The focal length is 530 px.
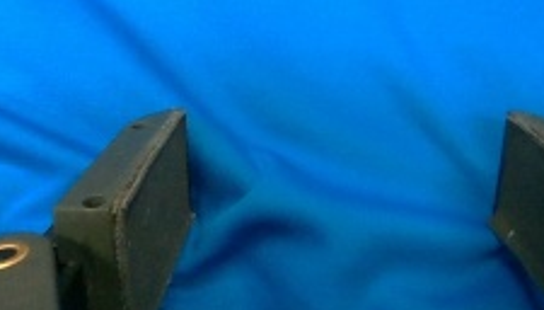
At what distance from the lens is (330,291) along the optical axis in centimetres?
10.0

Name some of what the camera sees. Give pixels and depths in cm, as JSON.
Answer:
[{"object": "wrinkled fabric", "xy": [344, 3], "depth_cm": 12.6}]

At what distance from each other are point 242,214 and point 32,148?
0.155ft

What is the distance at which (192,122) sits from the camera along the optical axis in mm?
117

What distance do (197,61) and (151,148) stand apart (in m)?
0.041

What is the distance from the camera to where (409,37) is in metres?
0.119

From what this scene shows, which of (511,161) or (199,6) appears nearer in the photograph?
(511,161)

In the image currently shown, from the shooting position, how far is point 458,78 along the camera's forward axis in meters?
0.114

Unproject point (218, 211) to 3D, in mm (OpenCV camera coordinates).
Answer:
(-11, 12, 111)

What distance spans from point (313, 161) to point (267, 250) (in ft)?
0.068

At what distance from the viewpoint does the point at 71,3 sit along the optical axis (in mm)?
130

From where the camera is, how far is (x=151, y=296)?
0.266 feet

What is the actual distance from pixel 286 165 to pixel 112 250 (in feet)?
0.160

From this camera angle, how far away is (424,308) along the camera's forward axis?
0.322 ft

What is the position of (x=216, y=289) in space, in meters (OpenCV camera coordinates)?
(-0.010, 0.026, 0.104)

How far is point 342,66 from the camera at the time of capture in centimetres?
11.7

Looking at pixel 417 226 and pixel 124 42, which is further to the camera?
pixel 124 42
